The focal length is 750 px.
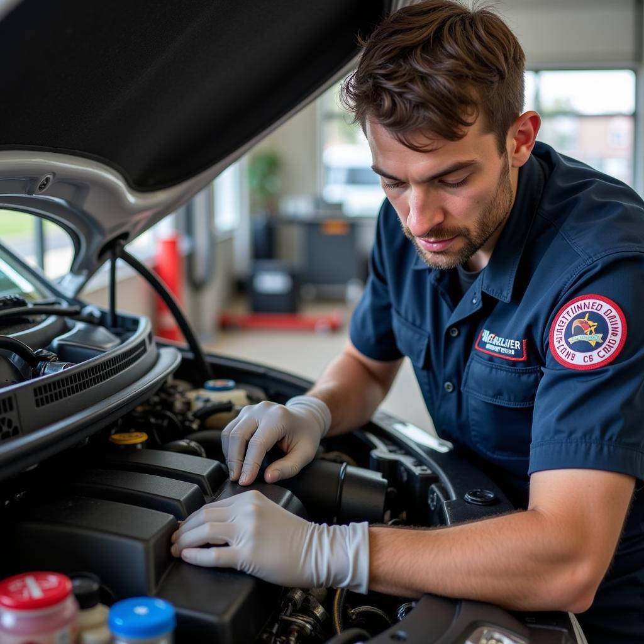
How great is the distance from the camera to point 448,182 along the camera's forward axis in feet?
3.74

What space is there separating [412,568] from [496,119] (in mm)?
667

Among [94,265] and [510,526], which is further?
[94,265]

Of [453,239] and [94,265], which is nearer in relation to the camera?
[453,239]

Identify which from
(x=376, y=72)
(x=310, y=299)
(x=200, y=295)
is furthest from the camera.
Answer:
(x=310, y=299)

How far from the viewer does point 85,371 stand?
3.42ft

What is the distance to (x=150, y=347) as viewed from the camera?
55.2 inches

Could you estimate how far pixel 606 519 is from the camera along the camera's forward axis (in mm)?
942

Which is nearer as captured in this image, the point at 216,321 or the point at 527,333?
the point at 527,333

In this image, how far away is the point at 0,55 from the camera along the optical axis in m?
0.82

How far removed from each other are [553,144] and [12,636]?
8.74 metres

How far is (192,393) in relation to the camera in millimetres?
1566

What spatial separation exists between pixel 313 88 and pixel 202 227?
455 cm

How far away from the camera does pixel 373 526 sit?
974mm

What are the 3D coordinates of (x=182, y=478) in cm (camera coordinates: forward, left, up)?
(104, 19, -22)

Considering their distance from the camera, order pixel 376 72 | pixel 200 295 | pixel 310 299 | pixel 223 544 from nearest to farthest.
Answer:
pixel 223 544, pixel 376 72, pixel 200 295, pixel 310 299

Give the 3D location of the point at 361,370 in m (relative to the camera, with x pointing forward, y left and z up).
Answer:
(1.65, -0.09, -0.11)

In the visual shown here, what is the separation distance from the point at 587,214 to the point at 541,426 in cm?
36

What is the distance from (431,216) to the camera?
1.16 meters

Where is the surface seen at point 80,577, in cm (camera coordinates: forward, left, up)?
(80, 26, -27)

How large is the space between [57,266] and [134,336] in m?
3.04

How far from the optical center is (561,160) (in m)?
1.39

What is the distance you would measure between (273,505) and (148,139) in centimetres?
71
